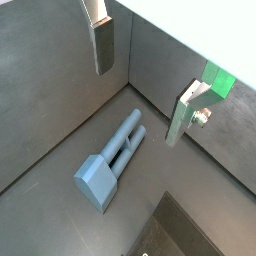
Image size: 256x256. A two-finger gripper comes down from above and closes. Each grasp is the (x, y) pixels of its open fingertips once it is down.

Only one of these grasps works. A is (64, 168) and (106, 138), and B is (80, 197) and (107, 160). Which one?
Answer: B

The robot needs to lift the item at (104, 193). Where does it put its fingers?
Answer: [[82, 199], [108, 161]]

